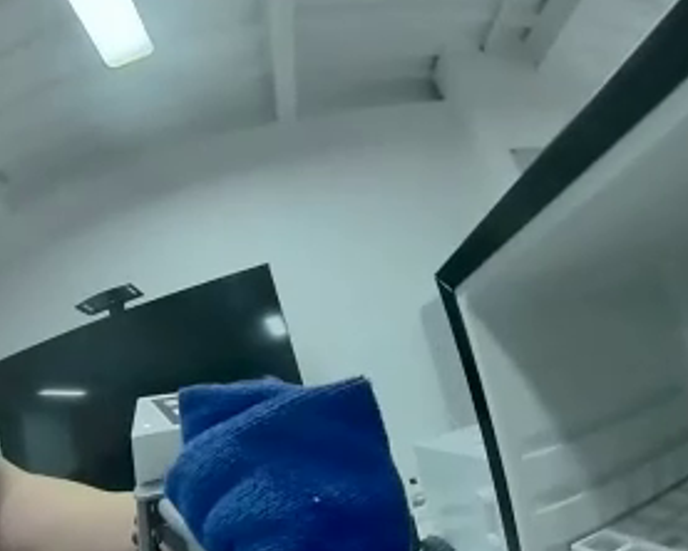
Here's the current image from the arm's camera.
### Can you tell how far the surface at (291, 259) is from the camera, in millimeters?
1823 millimeters

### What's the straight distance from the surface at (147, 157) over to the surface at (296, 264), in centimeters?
112 centimeters

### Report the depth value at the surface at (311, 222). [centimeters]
191 centimeters

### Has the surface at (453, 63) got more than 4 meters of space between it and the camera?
Nope

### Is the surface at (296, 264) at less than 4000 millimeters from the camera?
Yep

